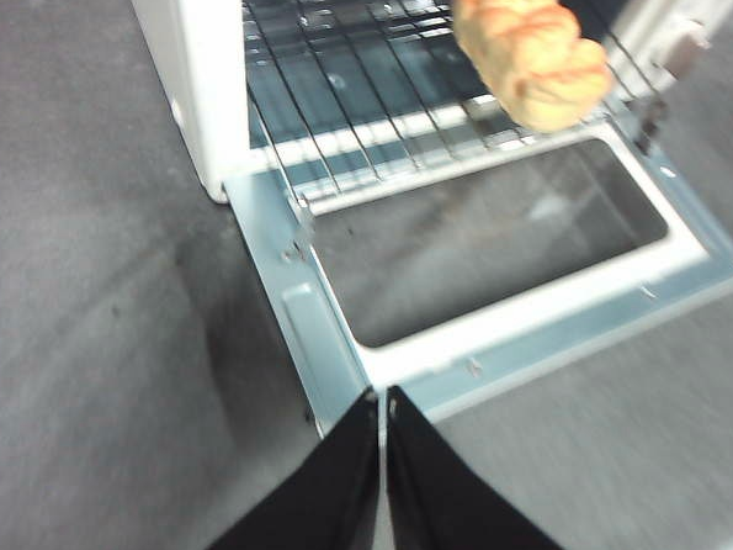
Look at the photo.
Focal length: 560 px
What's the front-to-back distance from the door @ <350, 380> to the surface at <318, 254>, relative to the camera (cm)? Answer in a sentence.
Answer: Behind the door @ <350, 380>, at a greater camera distance, sits the surface at <318, 254>, by 7.9cm.
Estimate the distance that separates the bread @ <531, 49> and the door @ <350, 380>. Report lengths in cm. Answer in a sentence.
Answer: Going straight from the bread @ <531, 49> to the door @ <350, 380> covers 20.1cm.
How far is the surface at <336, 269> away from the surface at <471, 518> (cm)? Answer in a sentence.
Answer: In the real scene, the surface at <336, 269> and the surface at <471, 518> are separated by 28.2cm, point to point.
